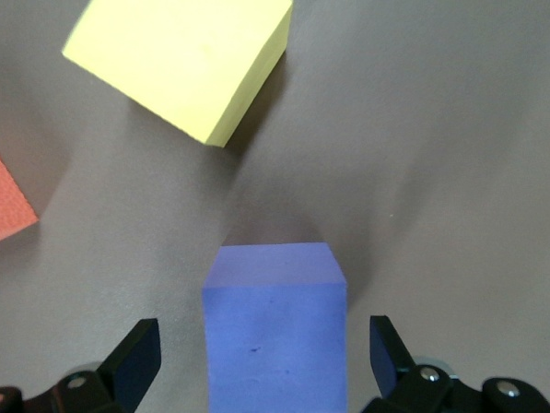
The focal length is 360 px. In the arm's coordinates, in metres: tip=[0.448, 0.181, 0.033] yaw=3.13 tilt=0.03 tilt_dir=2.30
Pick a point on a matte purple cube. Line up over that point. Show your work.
Matte purple cube: at (274, 334)
Where the gripper would land: (265, 323)
Offset right in the picture ≈ 0.005 m
Offset up in the picture ≈ 0.006 m (measured parallel to the ground, though from here the point appears below the landing spot)
Picture right, in the arm's axes = (cos(yaw), sin(yaw)) = (cos(3.13), sin(3.13)) = (-1.000, 0.012)
Picture up, in the arm's axes = (-sin(yaw), cos(yaw)) = (-0.012, -1.000)
Move = offset right × picture right + offset up × picture up = 0.005 × (-1.000, 0.012) + 0.006 × (-0.012, -1.000) = (-0.005, -0.006) m
New position = tip + move = (0.448, 0.181) + (-0.005, -0.006) = (0.443, 0.175) m
Length of the move = √((-0.005)² + (-0.006)²) = 0.008 m
Lined up to begin with (within 0.02 m)? 0.008 < 0.02, so yes
